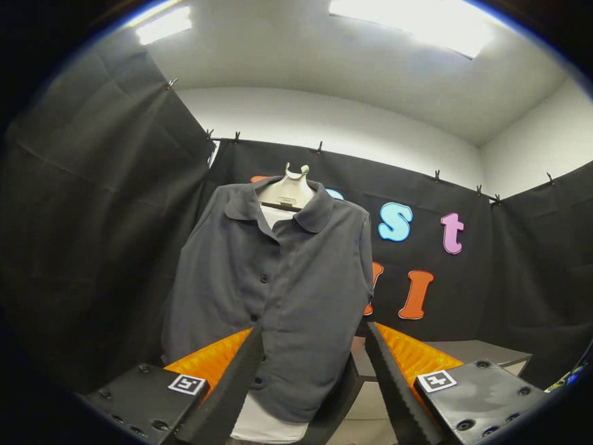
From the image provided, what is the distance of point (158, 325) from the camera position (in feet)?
2.93

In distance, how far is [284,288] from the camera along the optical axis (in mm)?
450

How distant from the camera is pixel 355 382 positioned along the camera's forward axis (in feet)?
1.01

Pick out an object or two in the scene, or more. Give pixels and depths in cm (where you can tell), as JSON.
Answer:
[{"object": "pale mannequin form", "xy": [289, 188], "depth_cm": 58.6}, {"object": "white undershirt", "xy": [268, 420]}, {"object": "dark grey shirt", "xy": [276, 296], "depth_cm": 44.3}, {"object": "grey table", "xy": [472, 354], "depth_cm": 39.2}]

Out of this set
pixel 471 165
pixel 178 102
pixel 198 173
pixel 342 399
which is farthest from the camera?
pixel 471 165

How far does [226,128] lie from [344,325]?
2587 mm

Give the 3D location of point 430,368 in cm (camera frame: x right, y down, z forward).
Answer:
(6.3, 8.0, 6.9)

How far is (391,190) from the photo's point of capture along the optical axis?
51.26 inches

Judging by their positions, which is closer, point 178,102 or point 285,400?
point 285,400

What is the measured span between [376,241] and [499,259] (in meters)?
0.95

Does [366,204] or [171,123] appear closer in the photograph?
[171,123]

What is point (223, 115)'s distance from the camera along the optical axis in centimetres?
239.0

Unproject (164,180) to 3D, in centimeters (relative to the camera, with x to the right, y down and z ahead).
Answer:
(-69.4, -26.4, 99.7)

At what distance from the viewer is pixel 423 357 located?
0.08m

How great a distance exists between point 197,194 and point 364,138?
1832 mm

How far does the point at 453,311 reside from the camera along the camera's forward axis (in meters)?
0.99

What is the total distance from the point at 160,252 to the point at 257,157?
0.96 meters

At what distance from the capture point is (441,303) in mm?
1020
